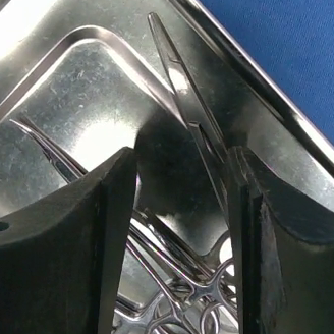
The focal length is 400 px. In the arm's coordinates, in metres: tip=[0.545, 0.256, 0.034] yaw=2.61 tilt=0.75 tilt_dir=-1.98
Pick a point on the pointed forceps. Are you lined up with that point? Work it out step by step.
Pointed forceps: pixel (181, 89)
Where the gripper would land if lowered straight down: (183, 147)
Error right in the image ≈ -0.001 m
Error up in the image ≈ 0.023 m
Image right, in the arm's axes = (cos(yaw), sin(yaw)) = (cos(2.61), sin(2.61)) = (-0.862, 0.507)
Image up, in the arm's axes = (-sin(yaw), cos(yaw)) = (-0.507, -0.862)
Move = error right · image right + error up · image up = -0.001 · (-0.862, 0.507) + 0.023 · (-0.507, -0.862) = (-0.011, -0.020) m
New position = tip + move = (0.545, 0.256) + (-0.011, -0.020) = (0.534, 0.236) m
Distance to move = √((-0.011)² + (-0.020)²) = 0.023 m
Lined up (within 0.02 m)? 0.023 ≥ 0.02, so no
